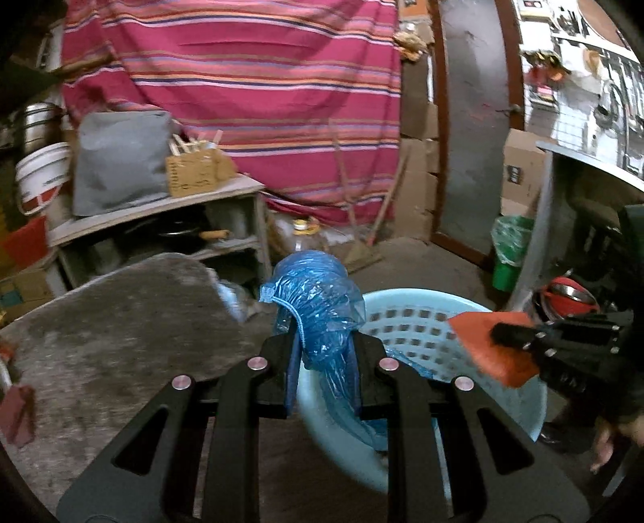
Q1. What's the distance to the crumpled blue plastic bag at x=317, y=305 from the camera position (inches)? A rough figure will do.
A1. 4 inches

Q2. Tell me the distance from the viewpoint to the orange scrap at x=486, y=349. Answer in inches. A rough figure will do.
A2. 6 inches

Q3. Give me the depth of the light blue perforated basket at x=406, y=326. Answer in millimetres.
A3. 310 millimetres

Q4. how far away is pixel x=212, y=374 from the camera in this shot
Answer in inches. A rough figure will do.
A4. 8 inches

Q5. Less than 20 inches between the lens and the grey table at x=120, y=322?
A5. Yes

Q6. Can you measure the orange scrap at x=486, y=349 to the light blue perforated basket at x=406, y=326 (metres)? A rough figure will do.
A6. 0.15 metres

